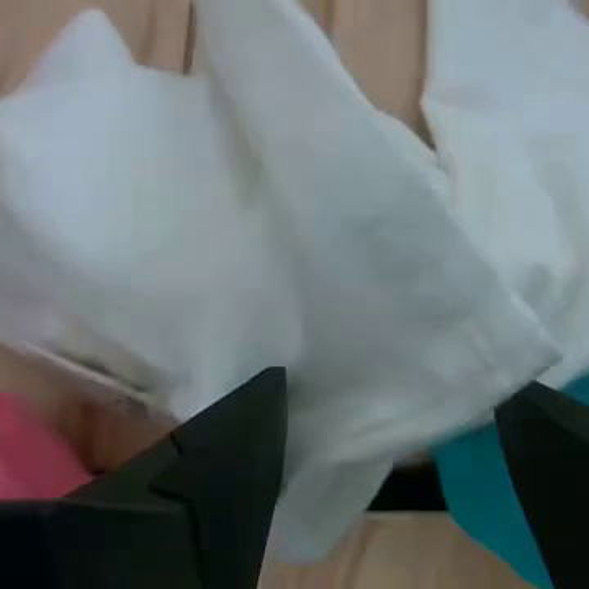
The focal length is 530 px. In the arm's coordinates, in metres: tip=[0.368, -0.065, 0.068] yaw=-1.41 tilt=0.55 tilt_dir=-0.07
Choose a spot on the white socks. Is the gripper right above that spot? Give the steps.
White socks: at (306, 280)
Spot straight below the gripper: (393, 391)
Offset right in the image: about -0.018 m
Offset up in the image: about 0.023 m
Image right, in the arm's axes = (cos(yaw), sin(yaw)) = (cos(-1.41), sin(-1.41)) = (0.160, -0.987)
Image up, in the arm's axes = (-sin(yaw), cos(yaw)) = (0.987, 0.160)
Move = offset right * image right + offset up * image up = -0.018 * (0.160, -0.987) + 0.023 * (0.987, 0.160) = (0.020, 0.021) m
Target = tip + move = (0.368, -0.065) + (0.020, 0.021) = (0.388, -0.044) m
Distance to move = sqrt(0.020^2 + 0.021^2) = 0.029 m
Lined up (within 0.02 m)? 0.029 >= 0.02, so no
